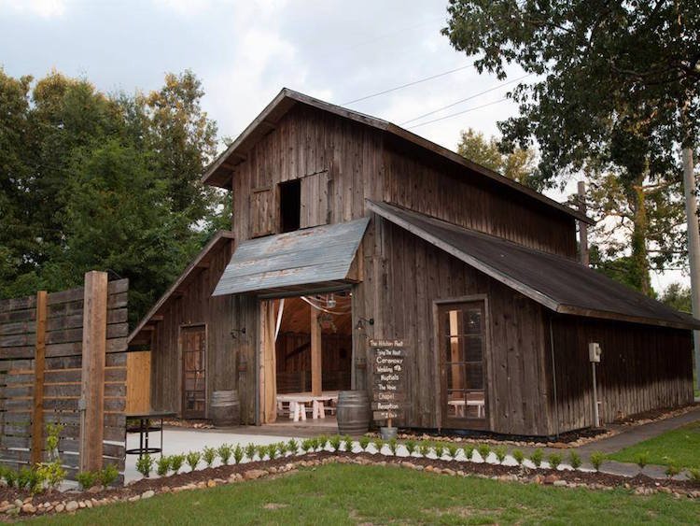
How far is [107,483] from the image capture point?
673 cm

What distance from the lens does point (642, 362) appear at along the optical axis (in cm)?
1510

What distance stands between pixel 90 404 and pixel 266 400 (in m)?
7.04

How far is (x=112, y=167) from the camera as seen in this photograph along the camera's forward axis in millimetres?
23359

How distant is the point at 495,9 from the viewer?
11.4 meters

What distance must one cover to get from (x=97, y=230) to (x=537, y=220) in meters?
13.4

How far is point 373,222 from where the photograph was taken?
12.6 metres

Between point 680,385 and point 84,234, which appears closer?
point 680,385

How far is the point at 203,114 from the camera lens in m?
34.0

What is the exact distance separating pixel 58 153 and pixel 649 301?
2322 cm

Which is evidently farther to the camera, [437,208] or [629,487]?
[437,208]

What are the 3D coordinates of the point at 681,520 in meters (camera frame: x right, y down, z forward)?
(2.55, 1.98, 5.26)

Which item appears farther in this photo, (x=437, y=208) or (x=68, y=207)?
(x=68, y=207)

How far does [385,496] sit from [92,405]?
3127mm

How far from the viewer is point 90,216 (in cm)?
2256

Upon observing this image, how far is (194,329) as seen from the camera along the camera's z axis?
15.2 meters

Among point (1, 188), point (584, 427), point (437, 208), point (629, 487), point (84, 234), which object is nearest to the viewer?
point (629, 487)

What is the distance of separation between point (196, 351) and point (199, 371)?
45 centimetres

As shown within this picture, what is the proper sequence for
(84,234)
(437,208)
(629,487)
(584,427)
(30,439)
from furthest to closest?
1. (84,234)
2. (437,208)
3. (584,427)
4. (30,439)
5. (629,487)

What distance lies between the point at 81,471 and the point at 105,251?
53.3ft

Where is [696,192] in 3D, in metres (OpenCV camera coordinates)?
(9.36, -1.89, 18.45)

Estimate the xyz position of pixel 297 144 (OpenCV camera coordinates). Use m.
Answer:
(-1.08, -2.43, 14.03)

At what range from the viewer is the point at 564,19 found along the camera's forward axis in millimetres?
11258
